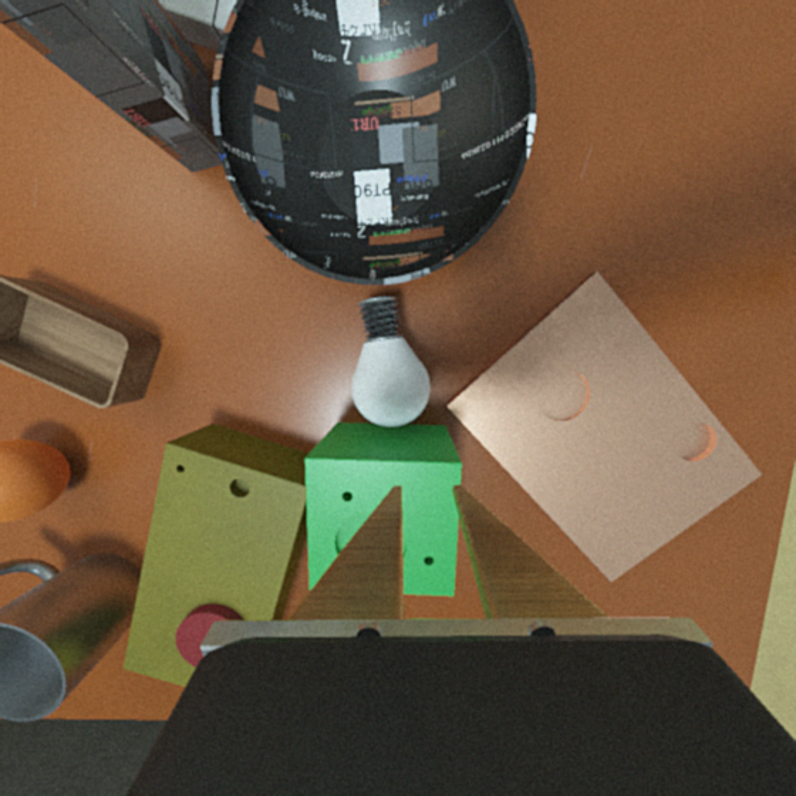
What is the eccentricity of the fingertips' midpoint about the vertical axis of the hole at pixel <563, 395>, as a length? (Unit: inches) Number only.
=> 4.2
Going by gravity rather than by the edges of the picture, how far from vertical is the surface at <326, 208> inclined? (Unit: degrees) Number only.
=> 59
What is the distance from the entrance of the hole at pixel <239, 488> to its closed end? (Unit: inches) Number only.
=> 0.3
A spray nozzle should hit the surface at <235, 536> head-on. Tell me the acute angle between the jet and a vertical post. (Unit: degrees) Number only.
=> 0
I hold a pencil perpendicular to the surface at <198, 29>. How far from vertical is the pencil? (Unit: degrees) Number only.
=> 90
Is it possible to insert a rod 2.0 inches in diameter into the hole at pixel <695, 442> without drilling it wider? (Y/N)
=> N
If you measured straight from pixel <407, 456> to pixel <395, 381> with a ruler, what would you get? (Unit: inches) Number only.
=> 1.8
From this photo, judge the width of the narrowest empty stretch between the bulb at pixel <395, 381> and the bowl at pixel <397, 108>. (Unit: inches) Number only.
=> 0.3
